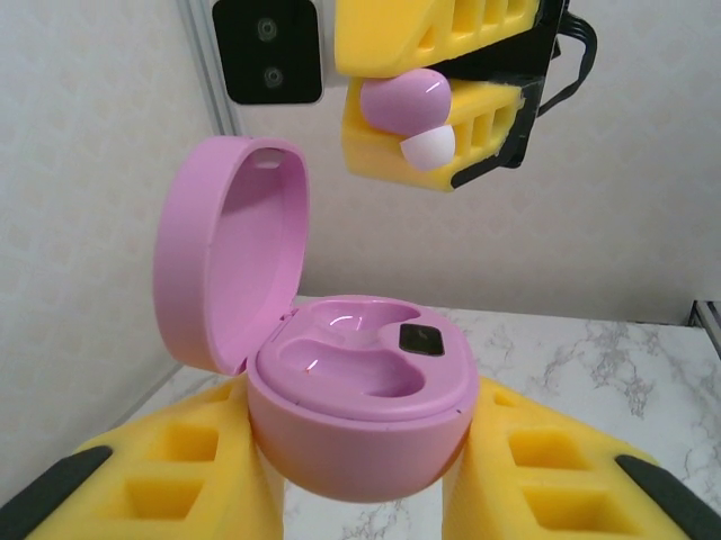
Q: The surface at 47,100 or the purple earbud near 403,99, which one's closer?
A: purple earbud near 403,99
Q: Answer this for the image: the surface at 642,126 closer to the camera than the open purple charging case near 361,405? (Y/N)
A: N
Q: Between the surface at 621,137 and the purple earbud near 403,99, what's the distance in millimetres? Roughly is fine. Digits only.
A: 596
